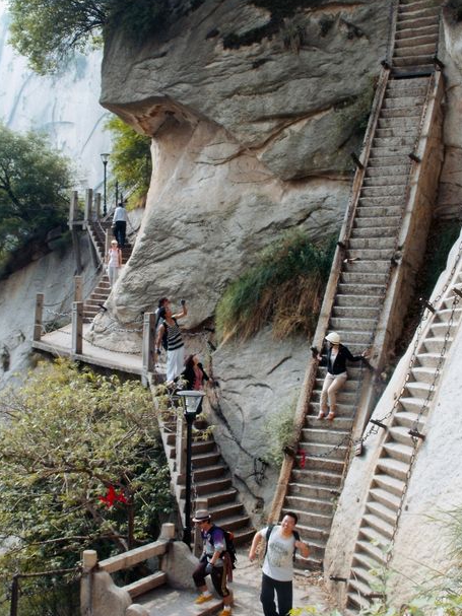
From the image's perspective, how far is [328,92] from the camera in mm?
15290

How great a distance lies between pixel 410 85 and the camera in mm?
14198

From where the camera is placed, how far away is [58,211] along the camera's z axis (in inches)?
1066

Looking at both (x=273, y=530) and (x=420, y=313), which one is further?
(x=420, y=313)

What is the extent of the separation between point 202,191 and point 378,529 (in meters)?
10.0

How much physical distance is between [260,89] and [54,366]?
7.52 metres

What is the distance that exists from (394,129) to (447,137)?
0.97 metres

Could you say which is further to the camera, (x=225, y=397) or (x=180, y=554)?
(x=225, y=397)

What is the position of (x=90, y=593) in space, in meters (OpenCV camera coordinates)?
(-1.59, 3.23, 8.61)

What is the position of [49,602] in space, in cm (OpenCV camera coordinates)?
(-325, 524, 1352)

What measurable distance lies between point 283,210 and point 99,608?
30.3 ft

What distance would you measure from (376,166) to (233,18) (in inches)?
225

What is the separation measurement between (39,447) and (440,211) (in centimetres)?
814

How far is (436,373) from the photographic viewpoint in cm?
889

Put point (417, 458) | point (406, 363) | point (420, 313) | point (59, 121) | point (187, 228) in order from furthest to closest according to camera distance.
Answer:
point (59, 121) → point (187, 228) → point (420, 313) → point (406, 363) → point (417, 458)

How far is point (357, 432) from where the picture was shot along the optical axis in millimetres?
11108

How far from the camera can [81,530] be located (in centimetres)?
1312

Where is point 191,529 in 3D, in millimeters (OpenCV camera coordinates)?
(-564, 3118, 10713)

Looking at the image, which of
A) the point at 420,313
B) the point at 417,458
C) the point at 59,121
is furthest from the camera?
the point at 59,121

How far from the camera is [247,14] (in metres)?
16.6

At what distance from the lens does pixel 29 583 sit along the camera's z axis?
44.0 feet

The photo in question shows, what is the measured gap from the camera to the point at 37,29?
19.1 meters
